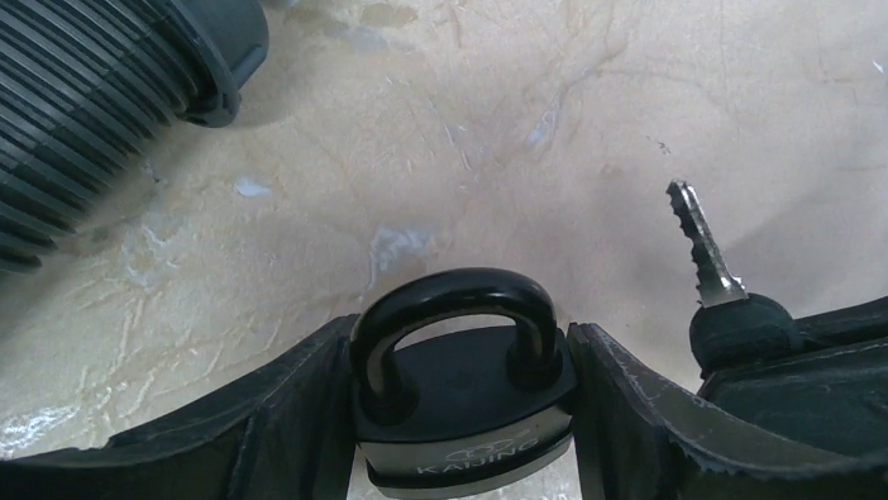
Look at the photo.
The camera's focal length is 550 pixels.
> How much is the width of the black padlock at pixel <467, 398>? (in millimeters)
Approximately 48 millimeters.
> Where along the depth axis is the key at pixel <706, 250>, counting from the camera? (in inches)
Looks like 5.4 inches.
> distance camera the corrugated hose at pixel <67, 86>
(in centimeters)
10.8 centimeters from the camera.
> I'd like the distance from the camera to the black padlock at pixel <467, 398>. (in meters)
Around 0.114 meters.
